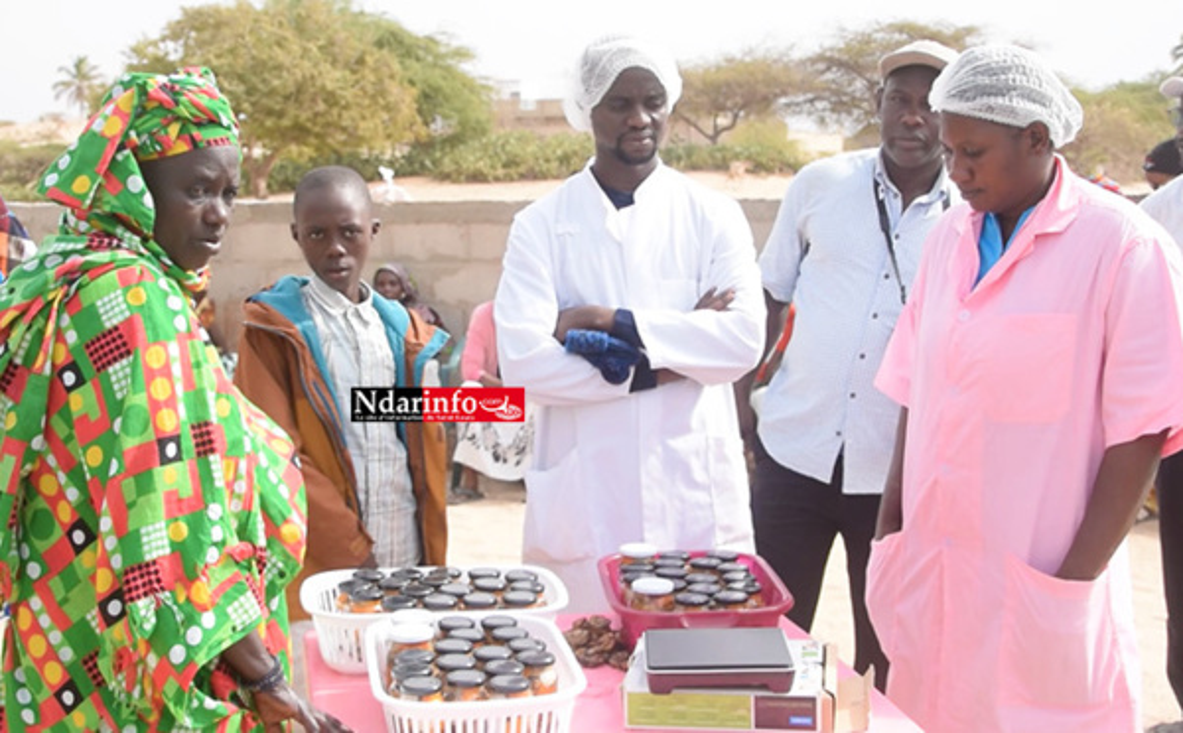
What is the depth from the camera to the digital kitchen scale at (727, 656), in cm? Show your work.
Opposite edges: (644, 661), (793, 660)
Real span across the line of sight: about 25.3 cm
Span in the image = sqrt((793 - 644)^2 + (661 - 660)^2) = 149 px
Focal length: about 1180 px
Distance = focal length * real span / span in the image = 1180 * 25.3 / 149 = 200.4 cm
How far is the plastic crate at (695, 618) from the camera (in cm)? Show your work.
Opposite edges: (611, 610), (785, 585)
Real span across the line of sight: about 34.5 cm
Span in the image = sqrt((785 - 611)^2 + (610 - 585)^2) = 176 px
Distance = focal length * real span / span in the image = 1180 * 34.5 / 176 = 231.3 cm
